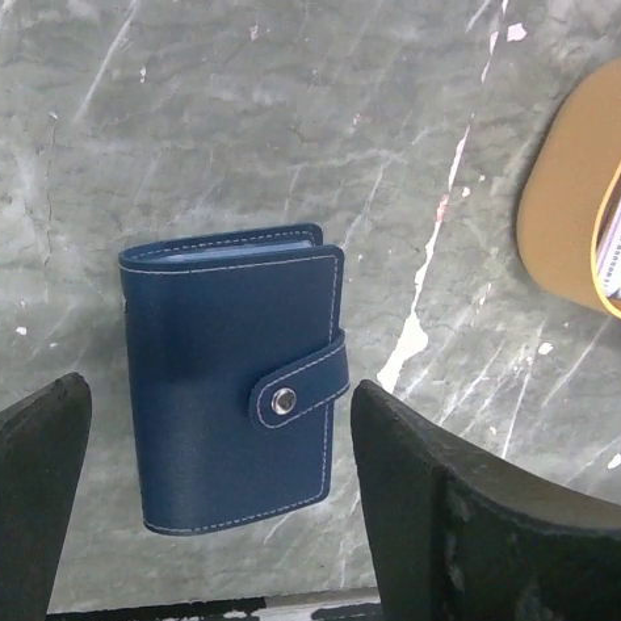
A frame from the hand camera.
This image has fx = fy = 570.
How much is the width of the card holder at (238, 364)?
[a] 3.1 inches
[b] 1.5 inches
a

